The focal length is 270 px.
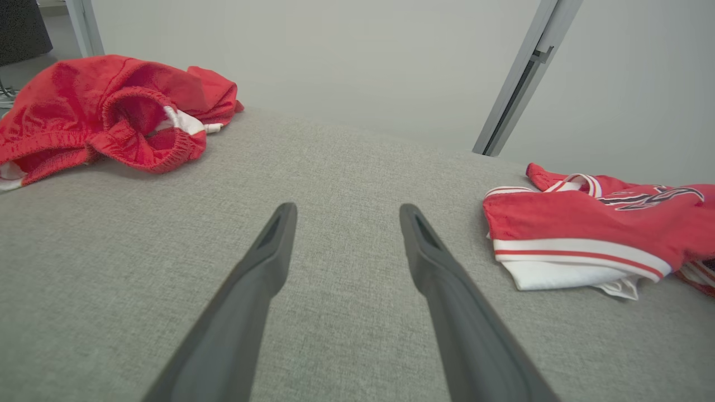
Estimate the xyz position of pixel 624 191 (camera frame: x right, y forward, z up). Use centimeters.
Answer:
(27.6, 27.2, 0.0)

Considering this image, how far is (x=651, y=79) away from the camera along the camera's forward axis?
0.546 metres

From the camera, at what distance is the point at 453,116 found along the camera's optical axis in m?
0.657

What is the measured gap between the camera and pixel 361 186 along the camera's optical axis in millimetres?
267

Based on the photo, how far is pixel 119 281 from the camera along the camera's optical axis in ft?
0.525

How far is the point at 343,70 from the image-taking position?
0.634m

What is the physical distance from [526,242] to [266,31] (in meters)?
0.658

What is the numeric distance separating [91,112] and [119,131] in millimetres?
34

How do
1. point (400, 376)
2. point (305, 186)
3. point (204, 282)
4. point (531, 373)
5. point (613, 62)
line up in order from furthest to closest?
point (613, 62)
point (305, 186)
point (204, 282)
point (400, 376)
point (531, 373)

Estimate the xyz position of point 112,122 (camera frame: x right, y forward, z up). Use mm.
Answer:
(-218, 237, 62)

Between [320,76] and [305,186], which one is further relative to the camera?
[320,76]

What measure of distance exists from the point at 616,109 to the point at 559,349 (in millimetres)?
689

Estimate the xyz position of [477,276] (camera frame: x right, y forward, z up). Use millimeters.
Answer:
(88, 198, -61)

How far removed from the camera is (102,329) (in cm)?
13.9

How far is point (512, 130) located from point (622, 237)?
1.768ft

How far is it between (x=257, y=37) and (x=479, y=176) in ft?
1.906

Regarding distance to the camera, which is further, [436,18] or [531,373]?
[436,18]

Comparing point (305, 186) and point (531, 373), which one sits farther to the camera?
point (305, 186)

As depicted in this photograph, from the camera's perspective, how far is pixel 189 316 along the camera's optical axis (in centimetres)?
15.0

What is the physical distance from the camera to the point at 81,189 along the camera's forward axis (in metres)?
0.215

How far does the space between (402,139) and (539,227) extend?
0.220 metres

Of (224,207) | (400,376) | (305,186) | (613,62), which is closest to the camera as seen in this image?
(400,376)

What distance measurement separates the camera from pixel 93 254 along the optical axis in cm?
17.1
